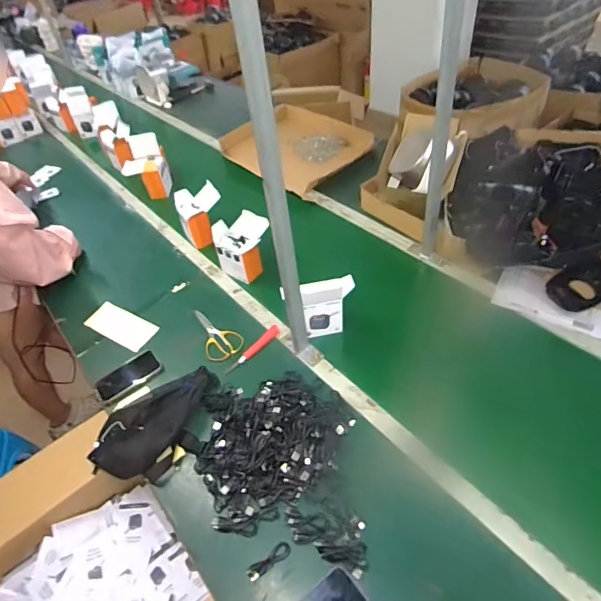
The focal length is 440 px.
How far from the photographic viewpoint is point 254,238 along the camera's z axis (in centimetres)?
113.8

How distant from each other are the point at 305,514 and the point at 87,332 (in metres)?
0.815

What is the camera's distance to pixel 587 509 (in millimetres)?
1160

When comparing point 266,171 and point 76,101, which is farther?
point 76,101

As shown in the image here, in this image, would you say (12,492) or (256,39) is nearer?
(256,39)

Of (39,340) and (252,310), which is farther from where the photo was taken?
(39,340)

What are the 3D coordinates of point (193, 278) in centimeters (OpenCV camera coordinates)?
(-30.8, -6.5, 123.0)

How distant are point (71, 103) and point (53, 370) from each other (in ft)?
4.357

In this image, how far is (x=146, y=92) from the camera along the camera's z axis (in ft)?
7.268

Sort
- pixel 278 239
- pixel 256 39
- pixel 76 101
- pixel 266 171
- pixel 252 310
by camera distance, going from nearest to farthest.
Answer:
pixel 256 39, pixel 266 171, pixel 278 239, pixel 252 310, pixel 76 101

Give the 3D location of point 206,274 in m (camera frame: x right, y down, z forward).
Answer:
(-0.270, -0.074, 1.235)

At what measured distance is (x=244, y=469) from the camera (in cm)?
80.5

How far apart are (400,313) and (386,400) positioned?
9.87 inches

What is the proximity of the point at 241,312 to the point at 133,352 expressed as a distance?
29.0cm

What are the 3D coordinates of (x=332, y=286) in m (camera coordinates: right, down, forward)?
(0.067, -0.030, 0.948)

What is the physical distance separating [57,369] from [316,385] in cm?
104.1

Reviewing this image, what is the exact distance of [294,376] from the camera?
0.948 m

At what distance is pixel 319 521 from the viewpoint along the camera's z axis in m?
0.761

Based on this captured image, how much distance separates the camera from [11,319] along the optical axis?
1.296 meters

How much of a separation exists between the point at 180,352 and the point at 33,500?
0.446 metres

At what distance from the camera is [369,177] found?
1.324 m

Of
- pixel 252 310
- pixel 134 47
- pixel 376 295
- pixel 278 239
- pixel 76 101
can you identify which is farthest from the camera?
pixel 134 47

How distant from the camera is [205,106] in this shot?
230.5 centimetres
